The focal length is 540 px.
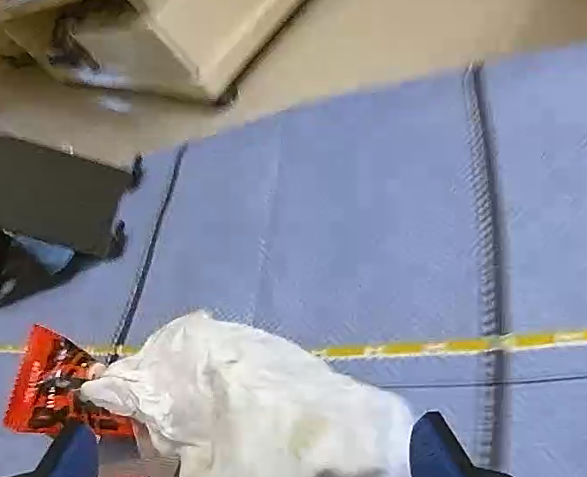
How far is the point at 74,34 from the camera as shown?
1.368 m

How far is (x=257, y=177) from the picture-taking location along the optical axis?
249 mm

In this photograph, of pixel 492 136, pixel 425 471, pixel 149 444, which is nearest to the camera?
pixel 425 471

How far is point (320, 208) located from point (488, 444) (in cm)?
11.5

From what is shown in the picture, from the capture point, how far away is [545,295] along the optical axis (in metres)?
0.149

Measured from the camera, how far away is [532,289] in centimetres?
15.2

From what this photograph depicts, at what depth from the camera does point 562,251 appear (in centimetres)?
15.3

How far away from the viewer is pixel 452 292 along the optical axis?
6.54 inches

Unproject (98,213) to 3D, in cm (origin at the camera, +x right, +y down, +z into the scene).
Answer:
(-10.8, -1.5, 29.0)

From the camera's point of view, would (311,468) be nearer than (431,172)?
Yes

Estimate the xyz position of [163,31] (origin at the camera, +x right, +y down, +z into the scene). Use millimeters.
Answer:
(-266, -443, 1072)

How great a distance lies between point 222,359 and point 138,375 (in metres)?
0.038

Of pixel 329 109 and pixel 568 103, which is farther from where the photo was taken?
pixel 329 109

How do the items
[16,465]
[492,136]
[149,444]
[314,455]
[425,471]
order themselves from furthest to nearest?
[16,465] > [492,136] > [149,444] > [314,455] > [425,471]

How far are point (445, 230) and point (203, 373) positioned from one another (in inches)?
3.63

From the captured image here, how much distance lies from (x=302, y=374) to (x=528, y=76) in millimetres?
144

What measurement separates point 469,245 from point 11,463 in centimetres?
23.5

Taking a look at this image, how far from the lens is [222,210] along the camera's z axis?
0.250m

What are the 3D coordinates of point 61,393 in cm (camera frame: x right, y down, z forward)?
(-8.5, 5.6, 18.1)

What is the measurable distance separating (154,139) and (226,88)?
23.2 cm

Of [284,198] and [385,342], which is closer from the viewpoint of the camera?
[385,342]

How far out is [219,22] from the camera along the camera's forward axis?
1.143 m

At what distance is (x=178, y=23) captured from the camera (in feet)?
3.563
